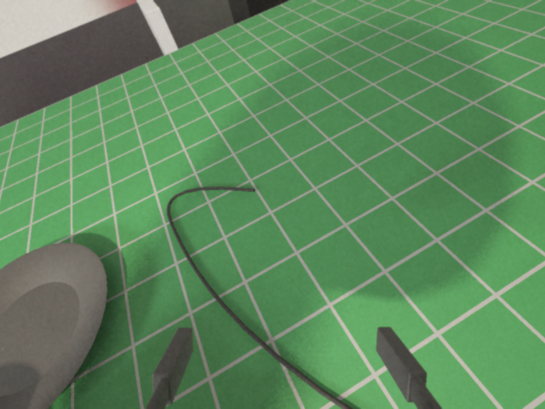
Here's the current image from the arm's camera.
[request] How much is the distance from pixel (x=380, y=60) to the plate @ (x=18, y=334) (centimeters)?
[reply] 49.9 centimetres.
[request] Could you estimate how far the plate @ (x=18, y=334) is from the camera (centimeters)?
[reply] 23.0 centimetres.
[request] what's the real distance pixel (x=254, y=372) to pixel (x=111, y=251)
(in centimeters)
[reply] 18.3 centimetres.
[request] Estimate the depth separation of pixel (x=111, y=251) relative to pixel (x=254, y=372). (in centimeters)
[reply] 8.4 centimetres.
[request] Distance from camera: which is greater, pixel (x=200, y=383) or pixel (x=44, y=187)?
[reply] Pixel (x=44, y=187).
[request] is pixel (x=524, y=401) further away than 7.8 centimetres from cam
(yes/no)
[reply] Yes.
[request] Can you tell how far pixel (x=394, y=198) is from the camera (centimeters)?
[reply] 24.0 centimetres.
